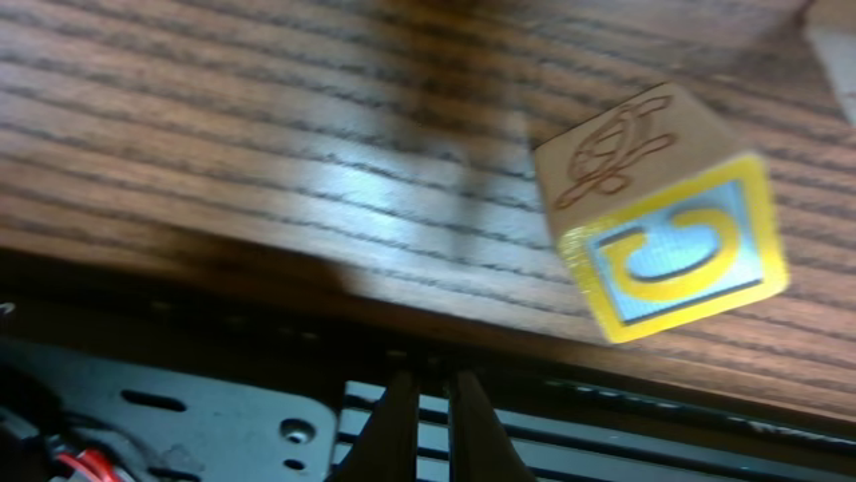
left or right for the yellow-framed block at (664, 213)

Right.

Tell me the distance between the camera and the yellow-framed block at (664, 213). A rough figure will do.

6cm.

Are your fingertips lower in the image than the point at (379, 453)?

No.

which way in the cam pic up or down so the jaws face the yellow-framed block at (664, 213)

Up.

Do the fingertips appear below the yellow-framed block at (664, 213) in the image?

Yes.

